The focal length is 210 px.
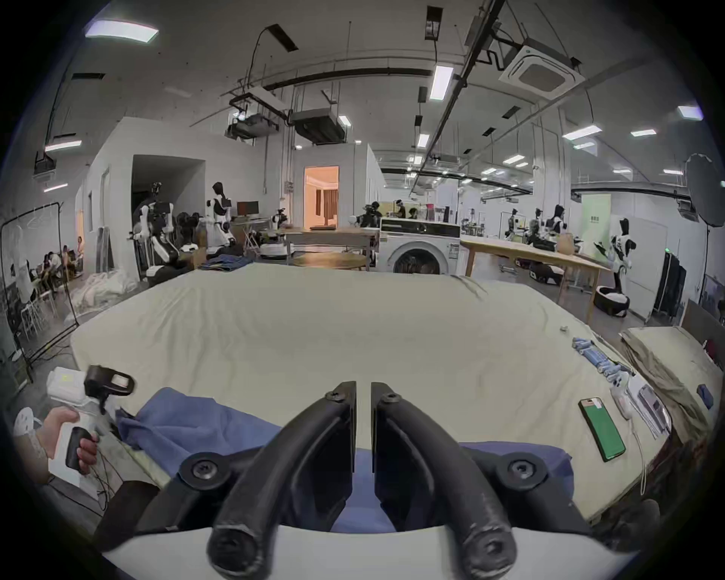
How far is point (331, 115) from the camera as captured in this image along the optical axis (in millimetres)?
4184

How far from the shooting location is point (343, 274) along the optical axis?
42.78 inches

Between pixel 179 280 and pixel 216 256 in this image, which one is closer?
pixel 179 280

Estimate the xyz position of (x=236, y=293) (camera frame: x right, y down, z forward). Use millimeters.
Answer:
(-490, 14, 748)

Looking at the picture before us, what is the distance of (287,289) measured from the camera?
32.47 inches

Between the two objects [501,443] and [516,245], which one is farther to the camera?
[516,245]

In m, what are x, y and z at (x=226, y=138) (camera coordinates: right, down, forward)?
(-3.476, -3.889, 3.838)

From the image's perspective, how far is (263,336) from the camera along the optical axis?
49.6 cm

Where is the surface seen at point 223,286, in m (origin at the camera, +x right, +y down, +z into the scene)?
(-0.604, -0.015, 0.812)

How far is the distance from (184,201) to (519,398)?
6386 millimetres

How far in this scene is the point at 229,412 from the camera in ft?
0.857

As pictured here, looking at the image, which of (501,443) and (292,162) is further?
(292,162)

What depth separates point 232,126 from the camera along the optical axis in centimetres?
392.8

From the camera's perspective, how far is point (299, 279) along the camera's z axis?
3.146 ft

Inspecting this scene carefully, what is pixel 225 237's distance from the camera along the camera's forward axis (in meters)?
3.334

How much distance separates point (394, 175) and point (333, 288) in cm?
784.3

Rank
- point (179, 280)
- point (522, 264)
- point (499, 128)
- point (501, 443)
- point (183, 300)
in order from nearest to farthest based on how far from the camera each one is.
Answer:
point (501, 443), point (183, 300), point (179, 280), point (522, 264), point (499, 128)

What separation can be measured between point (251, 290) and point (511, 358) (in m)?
0.913

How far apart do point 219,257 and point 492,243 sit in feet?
6.340

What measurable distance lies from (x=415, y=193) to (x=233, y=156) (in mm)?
6165

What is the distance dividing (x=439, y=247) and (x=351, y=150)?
5.745 m

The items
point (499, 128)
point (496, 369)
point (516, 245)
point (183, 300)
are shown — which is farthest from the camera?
point (499, 128)

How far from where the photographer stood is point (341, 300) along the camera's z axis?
0.744 m
